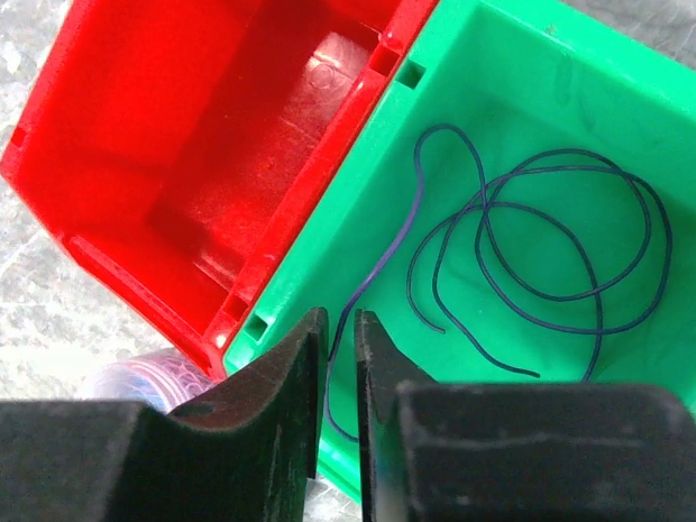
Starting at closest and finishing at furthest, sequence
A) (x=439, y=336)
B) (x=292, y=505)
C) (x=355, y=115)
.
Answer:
(x=292, y=505), (x=355, y=115), (x=439, y=336)

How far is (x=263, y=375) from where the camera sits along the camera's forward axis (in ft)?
0.301

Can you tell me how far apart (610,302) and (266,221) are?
0.513ft

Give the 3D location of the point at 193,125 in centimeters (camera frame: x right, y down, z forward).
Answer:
(-7.9, -6.9, 25.0)

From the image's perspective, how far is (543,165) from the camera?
0.647 ft

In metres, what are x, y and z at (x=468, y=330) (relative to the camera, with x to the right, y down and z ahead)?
(0.052, 0.030, 0.209)

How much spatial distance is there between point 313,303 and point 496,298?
8.3 centimetres

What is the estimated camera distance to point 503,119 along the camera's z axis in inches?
7.89

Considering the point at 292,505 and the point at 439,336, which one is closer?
the point at 292,505

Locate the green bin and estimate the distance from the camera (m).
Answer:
(661, 69), 0.118 m

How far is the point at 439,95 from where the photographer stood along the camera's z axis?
0.151 metres

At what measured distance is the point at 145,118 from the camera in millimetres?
223

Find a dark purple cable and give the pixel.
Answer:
[549,232]

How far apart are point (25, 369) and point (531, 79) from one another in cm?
31.5

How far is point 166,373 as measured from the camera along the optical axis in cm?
20.6

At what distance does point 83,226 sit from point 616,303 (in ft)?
0.769

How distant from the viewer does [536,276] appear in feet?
0.655

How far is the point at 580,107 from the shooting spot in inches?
5.96

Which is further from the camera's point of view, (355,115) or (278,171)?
(278,171)
